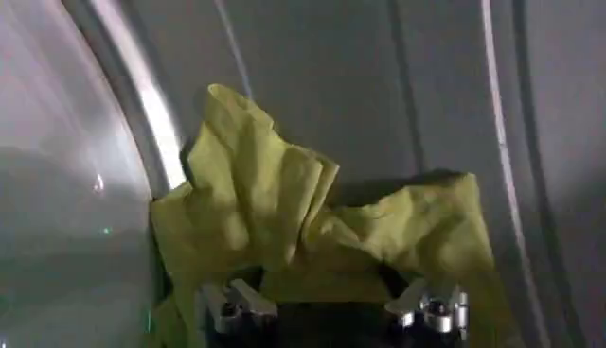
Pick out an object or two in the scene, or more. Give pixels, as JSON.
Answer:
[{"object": "smooth grey curved drum wall", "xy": [398, 86]}, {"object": "clothes", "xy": [294, 227]}]

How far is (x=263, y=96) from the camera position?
0.178 meters

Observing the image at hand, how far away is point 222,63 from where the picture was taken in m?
0.172

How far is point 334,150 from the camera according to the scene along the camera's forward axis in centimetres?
18.4
